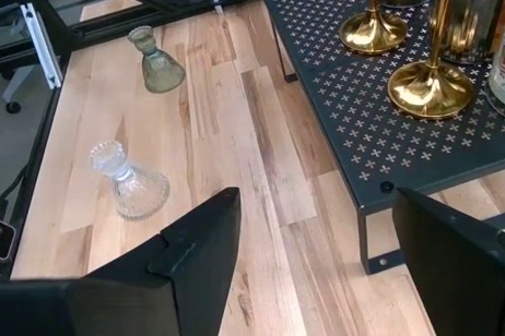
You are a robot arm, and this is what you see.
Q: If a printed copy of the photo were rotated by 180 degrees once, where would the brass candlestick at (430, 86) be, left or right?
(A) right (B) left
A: B
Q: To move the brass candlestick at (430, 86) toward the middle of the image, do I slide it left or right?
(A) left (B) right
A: A
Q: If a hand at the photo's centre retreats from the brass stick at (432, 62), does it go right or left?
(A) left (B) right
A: A
